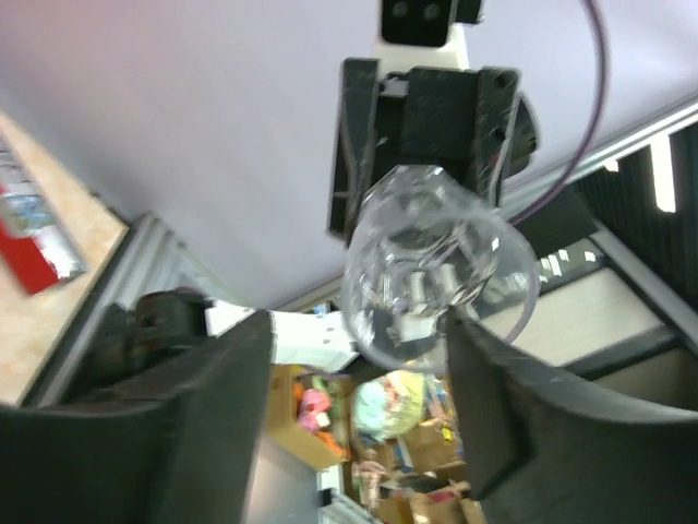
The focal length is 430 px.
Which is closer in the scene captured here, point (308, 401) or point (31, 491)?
point (31, 491)

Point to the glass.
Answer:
(432, 262)

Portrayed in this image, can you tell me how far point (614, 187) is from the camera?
413.3 centimetres

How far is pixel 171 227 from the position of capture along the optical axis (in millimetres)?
731

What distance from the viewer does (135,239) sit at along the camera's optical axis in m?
0.642

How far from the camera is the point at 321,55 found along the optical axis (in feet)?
1.953

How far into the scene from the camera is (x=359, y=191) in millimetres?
201

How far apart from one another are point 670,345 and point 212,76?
4893 mm

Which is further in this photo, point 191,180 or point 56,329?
point 191,180

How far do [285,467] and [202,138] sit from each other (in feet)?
1.817

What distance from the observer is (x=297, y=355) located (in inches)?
19.93

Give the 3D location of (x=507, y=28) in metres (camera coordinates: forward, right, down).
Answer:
(0.595, 0.216, -0.329)

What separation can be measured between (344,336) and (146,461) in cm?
48.7

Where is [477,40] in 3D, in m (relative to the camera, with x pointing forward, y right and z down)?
(0.601, 0.174, -0.315)

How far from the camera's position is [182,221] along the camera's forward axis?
727 millimetres

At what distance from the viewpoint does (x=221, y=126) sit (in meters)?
0.636

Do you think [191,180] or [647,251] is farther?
[647,251]

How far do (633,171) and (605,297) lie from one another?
1.502 meters
